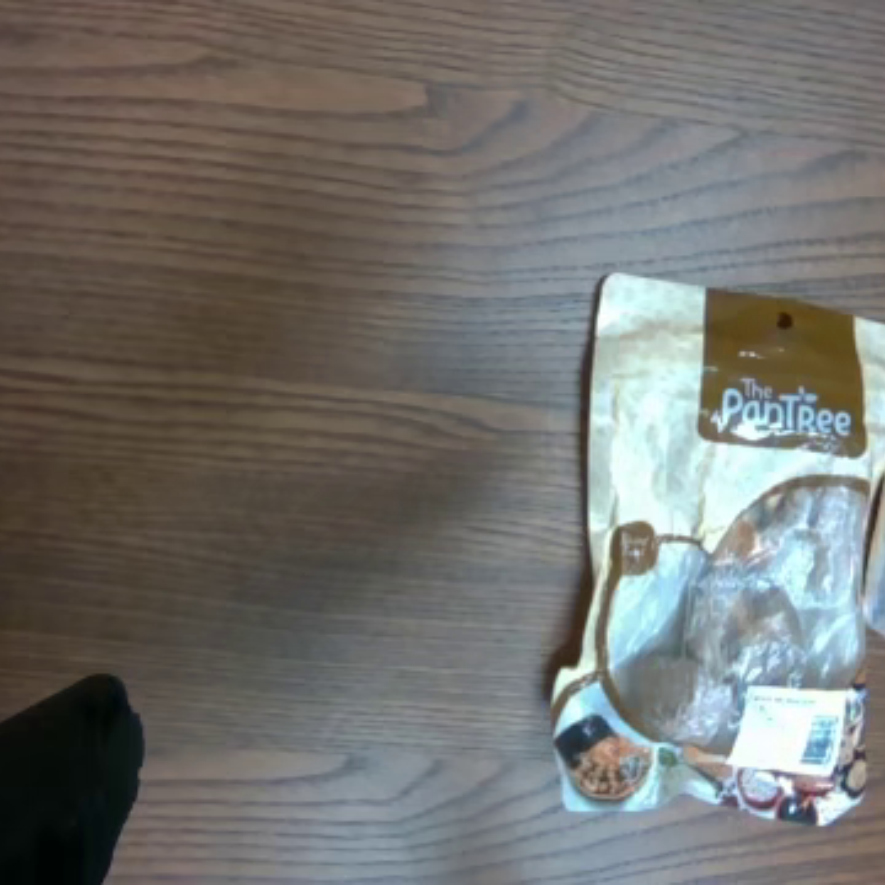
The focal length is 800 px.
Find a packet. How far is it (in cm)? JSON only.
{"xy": [763, 394], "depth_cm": 32.0}
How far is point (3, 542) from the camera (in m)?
0.32
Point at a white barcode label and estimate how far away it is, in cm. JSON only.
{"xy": [790, 728], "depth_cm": 33.6}
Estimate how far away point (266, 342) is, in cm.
32.1
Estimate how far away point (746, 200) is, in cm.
33.6
